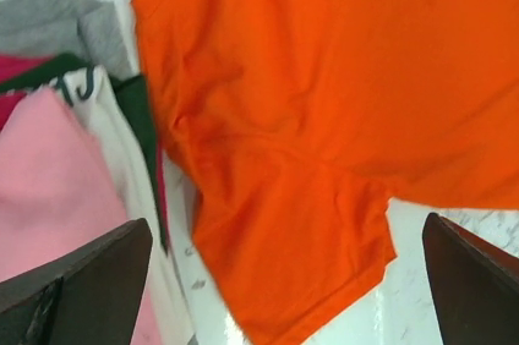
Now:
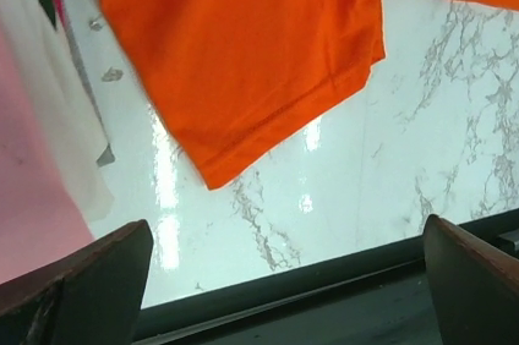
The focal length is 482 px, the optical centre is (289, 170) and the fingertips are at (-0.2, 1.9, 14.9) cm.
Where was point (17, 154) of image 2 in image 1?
[143, 331]
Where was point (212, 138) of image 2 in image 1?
[268, 326]
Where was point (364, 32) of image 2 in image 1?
[376, 240]
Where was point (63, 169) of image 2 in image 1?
out of view
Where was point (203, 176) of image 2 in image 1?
out of view
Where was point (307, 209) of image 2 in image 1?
out of view
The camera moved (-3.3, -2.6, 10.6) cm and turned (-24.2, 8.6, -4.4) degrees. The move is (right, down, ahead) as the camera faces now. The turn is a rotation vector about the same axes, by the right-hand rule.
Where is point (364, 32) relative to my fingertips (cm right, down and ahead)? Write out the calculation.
Match in image 1: (376, 240)
Lens distortion: small
Without the rotation = (376, 240) rotated by (24.2, -8.6, 4.4) degrees = (305, 37)
Disparity in x = 305 - 364 = -59 px
Pixels from centre = 305 - 289 = 16 px
Depth = (focal length * move right - pixels from centre * move ahead) / disparity = (482 * (-3.3) - 16 * 10.6) / (-59) = (-1590.6 - 169.6) / (-59) = -1760.2 / (-59) = 29.8 cm
Right of the camera = (x - centre x) * depth / focal length = (364 - 289) * 29.8 / 482 = 4.6 cm
Down from the camera = (y - centre y) * depth / focal length = (32 - 170) * 29.8 / 482 = -8.5 cm
From the fingertips = (right, down, depth) - fingertips = (4.6, -8.5, 29.8) - (-0.2, 1.9, 14.9) = (4.8, -10.4, 14.9) cm
Between the fingers? no
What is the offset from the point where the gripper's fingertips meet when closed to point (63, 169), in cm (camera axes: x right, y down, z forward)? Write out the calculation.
Match in image 1: out of view, so can't triangulate
Estimated depth ~ 19.2 cm
Right of the camera = (x - centre x) * depth / focal length = (63 - 289) * 19.2 / 482 = -9.0 cm
Down from the camera = (y - centre y) * depth / focal length = (169 - 170) * 19.2 / 482 = 0.0 cm
From the fingertips = (right, down, depth) - fingertips = (-9.0, 0.0, 19.2) - (-0.2, 1.9, 14.9) = (-8.8, -1.9, 4.3) cm
Between the fingers? no
